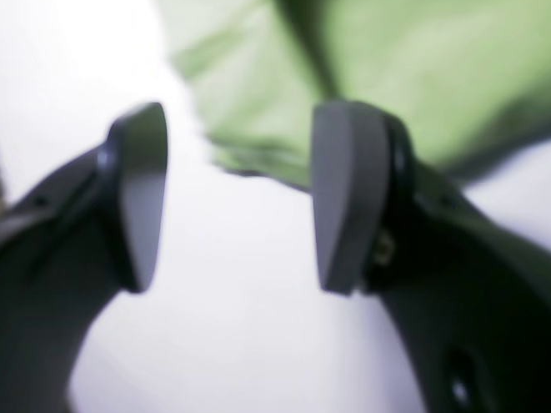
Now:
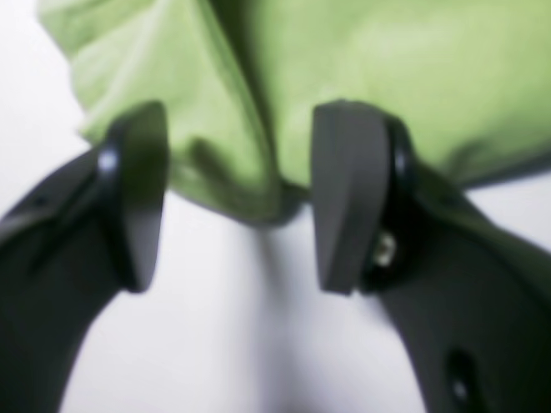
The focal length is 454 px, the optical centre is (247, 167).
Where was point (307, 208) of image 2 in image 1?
hidden
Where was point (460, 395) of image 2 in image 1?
on the gripper
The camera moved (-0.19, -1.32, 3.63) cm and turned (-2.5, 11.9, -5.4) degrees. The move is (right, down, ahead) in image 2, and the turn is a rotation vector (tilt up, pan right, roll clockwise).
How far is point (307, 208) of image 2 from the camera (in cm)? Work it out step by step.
Same point in image 1: hidden, so can't triangulate
Estimated depth ≈ 13.8 cm
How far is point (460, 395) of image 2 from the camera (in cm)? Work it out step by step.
Same point in image 1: it moves with the camera, so can't triangulate
Estimated depth ≈ 7.3 cm
